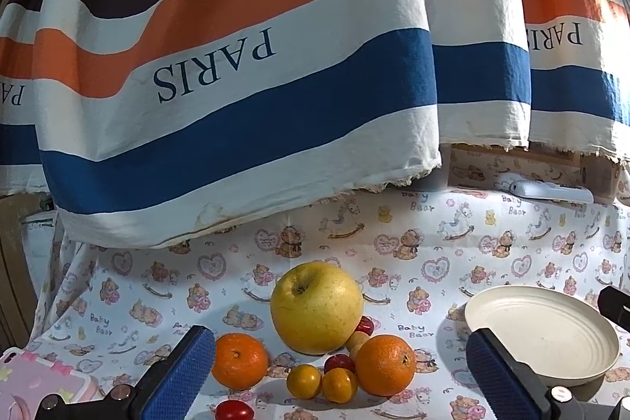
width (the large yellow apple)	8 centimeters
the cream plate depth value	27 centimeters
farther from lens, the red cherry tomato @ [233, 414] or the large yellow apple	the large yellow apple
